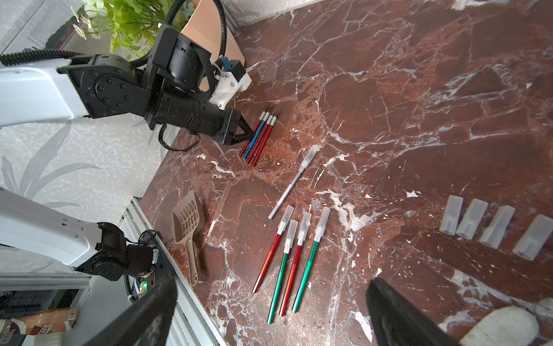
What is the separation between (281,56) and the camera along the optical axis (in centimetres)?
50.9

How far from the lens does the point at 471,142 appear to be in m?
0.231

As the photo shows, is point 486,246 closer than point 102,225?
Yes

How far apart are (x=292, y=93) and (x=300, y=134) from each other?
11.1 centimetres

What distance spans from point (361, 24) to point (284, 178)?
0.331m

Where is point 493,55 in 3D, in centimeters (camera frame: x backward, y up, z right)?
(-24.9, 14.2, 28.8)

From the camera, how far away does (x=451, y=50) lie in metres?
0.280

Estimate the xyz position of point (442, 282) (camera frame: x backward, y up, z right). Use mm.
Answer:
(-203, -105, 182)

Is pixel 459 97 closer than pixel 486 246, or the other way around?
pixel 486 246

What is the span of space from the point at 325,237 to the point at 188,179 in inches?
16.40

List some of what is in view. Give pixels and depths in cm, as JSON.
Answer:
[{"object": "capped silver knife", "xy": [295, 181], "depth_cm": 34.4}, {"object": "brown slotted scoop", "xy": [189, 222], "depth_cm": 47.0}]

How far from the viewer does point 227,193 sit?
437 millimetres

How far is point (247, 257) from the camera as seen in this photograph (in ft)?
1.140

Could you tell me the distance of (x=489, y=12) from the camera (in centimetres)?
27.0

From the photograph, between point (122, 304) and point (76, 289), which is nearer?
point (122, 304)

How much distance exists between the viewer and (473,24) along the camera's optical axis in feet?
0.903

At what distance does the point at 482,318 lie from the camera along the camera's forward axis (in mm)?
181

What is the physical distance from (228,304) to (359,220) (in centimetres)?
25.4
